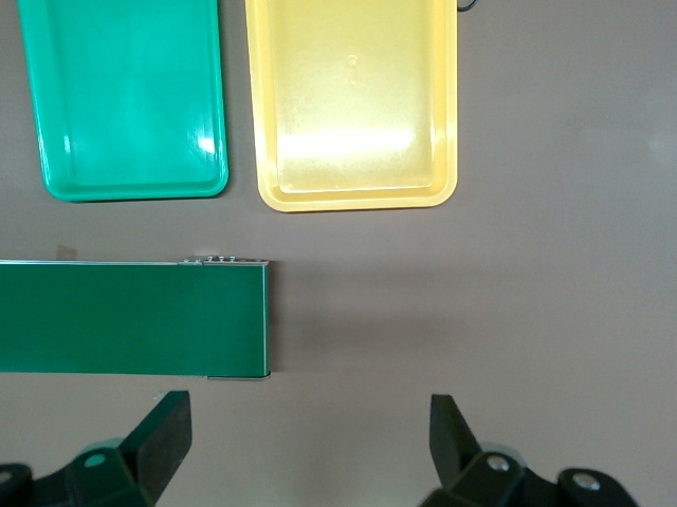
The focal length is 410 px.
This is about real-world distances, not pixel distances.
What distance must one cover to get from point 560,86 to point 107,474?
0.63 metres

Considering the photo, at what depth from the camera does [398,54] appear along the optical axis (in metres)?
0.54

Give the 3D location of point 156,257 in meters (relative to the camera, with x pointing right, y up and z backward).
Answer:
(-0.266, -0.003, -0.585)

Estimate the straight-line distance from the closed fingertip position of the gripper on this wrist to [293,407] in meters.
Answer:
0.49

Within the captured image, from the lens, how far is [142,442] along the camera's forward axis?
0.12 m

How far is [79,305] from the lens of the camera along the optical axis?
20.81 inches

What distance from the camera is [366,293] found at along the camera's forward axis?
58.8 cm

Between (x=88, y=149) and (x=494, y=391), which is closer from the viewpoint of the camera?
(x=88, y=149)

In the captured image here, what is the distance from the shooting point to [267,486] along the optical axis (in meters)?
0.64

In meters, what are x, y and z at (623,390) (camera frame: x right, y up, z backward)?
(0.422, -0.202, -0.606)

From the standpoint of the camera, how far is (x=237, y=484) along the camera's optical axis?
636 mm

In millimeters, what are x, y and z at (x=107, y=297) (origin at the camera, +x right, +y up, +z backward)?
(-303, -55, -526)

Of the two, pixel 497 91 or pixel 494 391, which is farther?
pixel 494 391

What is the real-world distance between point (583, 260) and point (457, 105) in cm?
28.3

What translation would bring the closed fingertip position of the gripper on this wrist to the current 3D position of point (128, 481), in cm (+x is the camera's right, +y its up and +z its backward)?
(-4.1, 0.4, 6.4)

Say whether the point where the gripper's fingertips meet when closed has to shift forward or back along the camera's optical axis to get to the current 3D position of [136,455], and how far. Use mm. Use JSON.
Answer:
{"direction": "back", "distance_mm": 51}

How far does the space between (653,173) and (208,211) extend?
0.62 meters

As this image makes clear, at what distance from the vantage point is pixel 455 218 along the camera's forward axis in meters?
0.57

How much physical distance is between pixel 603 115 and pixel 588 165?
6.8 cm

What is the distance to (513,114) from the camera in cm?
54.9

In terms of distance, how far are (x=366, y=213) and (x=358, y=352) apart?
0.20 m

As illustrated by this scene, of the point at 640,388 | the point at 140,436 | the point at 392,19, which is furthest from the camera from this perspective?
the point at 640,388

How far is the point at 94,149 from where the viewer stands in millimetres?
563

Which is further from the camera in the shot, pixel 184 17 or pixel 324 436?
pixel 324 436

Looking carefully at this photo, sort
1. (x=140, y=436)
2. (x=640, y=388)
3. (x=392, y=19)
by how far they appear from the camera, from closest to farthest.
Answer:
(x=140, y=436), (x=392, y=19), (x=640, y=388)

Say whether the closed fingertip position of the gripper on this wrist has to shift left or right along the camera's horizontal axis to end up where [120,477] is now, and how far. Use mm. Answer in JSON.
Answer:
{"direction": "left", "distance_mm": 44}

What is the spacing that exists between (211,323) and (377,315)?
0.23m
